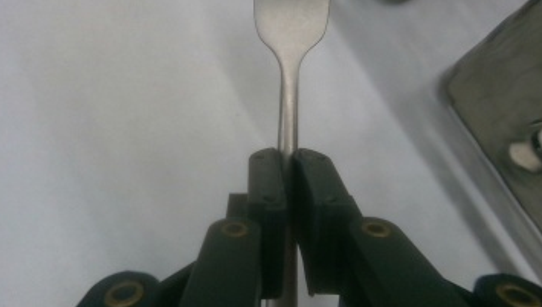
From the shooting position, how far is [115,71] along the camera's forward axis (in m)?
0.166

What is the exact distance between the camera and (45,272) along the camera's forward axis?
0.159 m

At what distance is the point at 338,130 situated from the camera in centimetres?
15.5

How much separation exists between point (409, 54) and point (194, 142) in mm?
109

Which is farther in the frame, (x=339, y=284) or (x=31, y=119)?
(x=31, y=119)

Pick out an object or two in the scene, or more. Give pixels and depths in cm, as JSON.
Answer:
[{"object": "fork", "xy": [290, 22], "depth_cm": 11.6}]

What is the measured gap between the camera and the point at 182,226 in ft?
0.513

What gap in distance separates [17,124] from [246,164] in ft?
0.405

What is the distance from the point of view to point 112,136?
0.534 ft

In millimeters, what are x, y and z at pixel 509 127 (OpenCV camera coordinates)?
(86, -9, 123)

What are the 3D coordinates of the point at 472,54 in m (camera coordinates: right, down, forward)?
(0.074, -0.037, 0.125)

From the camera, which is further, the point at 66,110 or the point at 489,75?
the point at 66,110

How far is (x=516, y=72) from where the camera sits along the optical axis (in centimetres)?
10.5

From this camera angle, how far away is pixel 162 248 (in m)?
0.156

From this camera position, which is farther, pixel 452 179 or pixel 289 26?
pixel 452 179

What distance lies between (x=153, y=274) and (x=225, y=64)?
107 millimetres

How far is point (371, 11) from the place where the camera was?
0.159 metres
